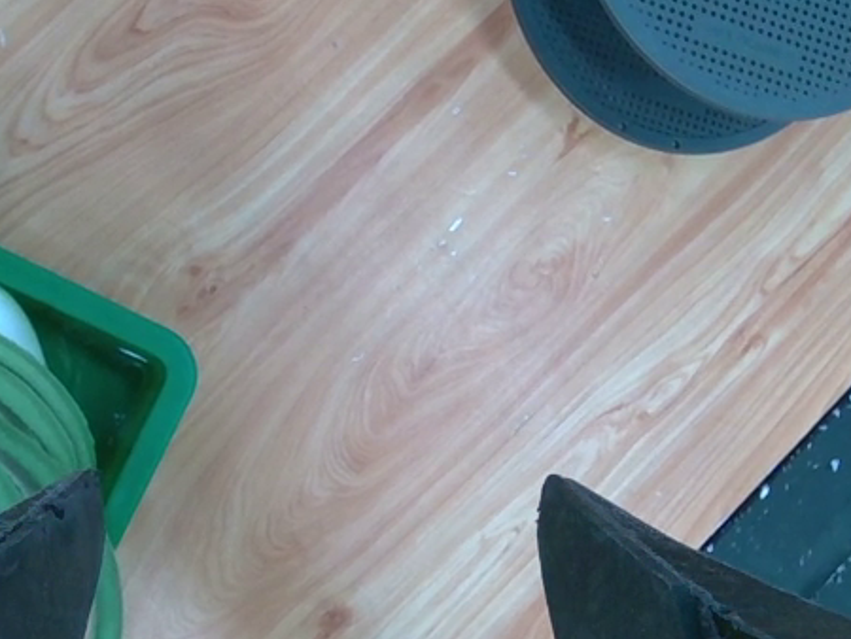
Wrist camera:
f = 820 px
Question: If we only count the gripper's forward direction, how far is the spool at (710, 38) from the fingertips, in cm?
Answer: 24.8 centimeters forward.

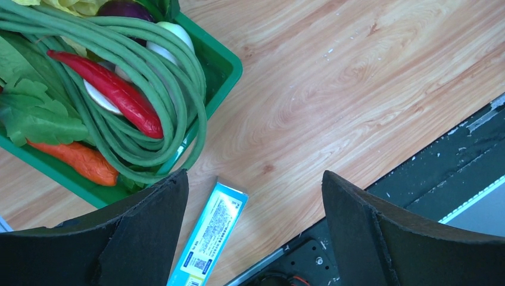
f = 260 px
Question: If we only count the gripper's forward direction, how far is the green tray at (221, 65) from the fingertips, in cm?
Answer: 21.1 centimeters forward.

